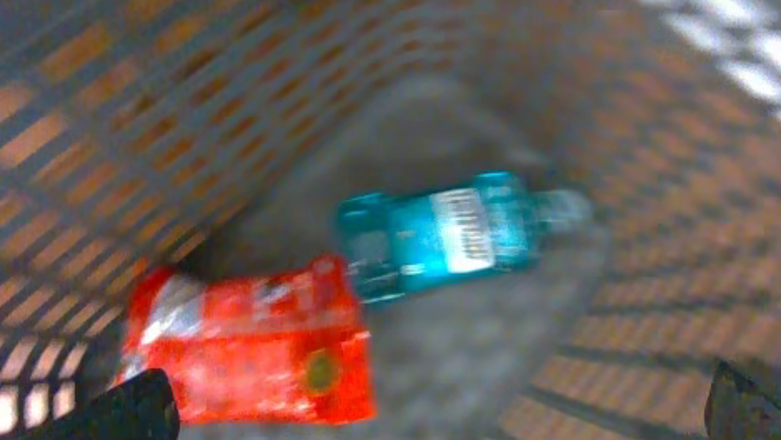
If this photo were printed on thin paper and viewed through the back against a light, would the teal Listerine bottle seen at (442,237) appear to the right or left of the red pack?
Left
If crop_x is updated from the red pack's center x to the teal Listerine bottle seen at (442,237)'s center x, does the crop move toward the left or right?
Right
